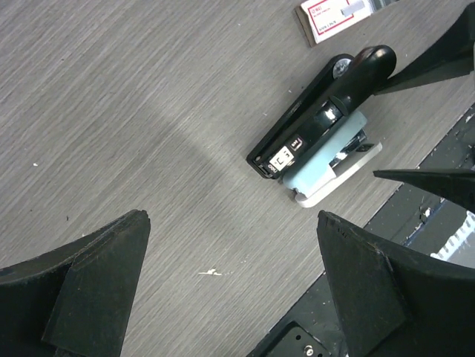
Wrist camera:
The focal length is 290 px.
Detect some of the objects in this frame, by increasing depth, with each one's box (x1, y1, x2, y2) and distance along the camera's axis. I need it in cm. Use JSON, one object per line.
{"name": "black stapler", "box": [247, 45, 396, 179], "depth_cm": 23.8}
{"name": "red and white box", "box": [296, 0, 374, 47], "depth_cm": 27.6}
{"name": "light blue stapler", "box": [283, 111, 382, 208], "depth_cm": 28.7}

